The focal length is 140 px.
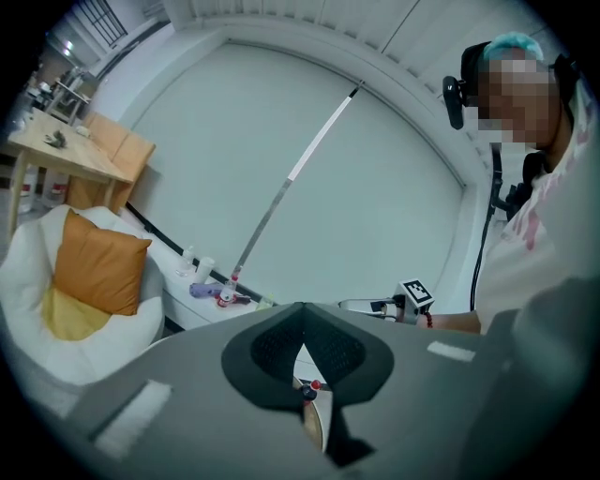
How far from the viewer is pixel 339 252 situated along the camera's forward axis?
3.063 ft

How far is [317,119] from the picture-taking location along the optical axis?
2.914 ft

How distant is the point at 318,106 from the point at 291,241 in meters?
1.085

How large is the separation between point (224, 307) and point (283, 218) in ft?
2.026

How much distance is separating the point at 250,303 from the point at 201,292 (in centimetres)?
33.8

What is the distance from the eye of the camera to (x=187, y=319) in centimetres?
63.9

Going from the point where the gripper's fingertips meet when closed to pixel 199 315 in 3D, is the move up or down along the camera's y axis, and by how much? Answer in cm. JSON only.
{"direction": "down", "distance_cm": 39.7}

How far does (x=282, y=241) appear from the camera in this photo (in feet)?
2.901

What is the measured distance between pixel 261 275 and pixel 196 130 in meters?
1.168

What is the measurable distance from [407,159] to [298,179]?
1.027 meters

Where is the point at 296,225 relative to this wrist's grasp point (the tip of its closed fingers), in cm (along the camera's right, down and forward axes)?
(-3.6, -12.2, 78.2)

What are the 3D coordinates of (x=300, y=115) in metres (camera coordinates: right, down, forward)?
(-0.005, -0.902, 0.870)

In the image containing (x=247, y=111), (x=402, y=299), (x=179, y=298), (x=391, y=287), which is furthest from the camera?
(x=391, y=287)

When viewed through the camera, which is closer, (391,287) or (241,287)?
(241,287)

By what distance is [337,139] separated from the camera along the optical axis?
2.997ft

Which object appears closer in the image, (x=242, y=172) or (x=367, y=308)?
(x=367, y=308)

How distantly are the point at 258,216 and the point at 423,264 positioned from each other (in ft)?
4.770

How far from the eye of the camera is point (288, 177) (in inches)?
34.46

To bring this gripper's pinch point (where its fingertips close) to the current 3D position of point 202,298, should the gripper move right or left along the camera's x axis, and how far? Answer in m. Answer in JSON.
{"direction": "left", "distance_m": 0.556}

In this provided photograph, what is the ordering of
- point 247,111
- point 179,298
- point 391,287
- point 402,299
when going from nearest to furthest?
point 402,299 < point 179,298 < point 247,111 < point 391,287

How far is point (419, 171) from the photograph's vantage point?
102.6 centimetres

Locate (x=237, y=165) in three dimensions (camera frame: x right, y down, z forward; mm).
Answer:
(-415, -464, 826)

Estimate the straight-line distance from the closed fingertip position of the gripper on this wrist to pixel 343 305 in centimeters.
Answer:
17.0

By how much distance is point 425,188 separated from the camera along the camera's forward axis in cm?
103.7

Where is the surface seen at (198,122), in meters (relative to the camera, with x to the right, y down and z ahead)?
(-0.785, -0.872, 0.760)

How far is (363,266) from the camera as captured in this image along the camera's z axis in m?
0.961

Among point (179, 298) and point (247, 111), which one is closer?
point (179, 298)
